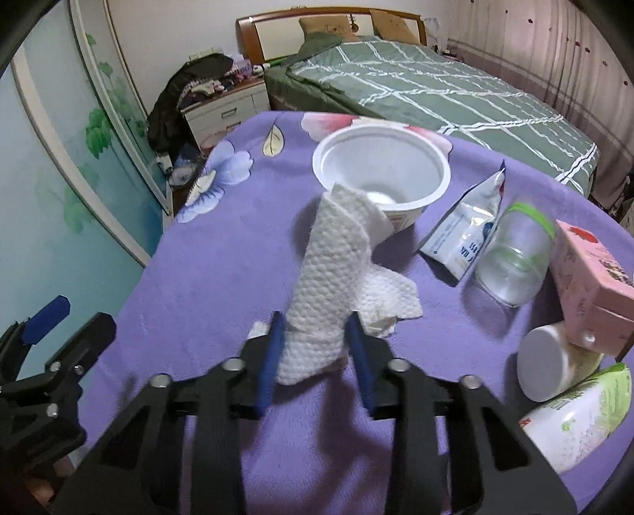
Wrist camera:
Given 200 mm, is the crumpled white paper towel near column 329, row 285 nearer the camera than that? yep
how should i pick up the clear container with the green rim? grip it gently around its sides so it doesn't tip over or roll away.
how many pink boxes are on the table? there is one pink box.
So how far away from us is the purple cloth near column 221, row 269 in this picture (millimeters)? roughly 171 mm
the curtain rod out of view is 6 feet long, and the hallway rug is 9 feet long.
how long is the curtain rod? the curtain rod is 6 feet long.
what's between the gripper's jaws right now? a crumpled white textured cloth or paper towel
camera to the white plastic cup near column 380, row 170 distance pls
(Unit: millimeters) roughly 182 mm
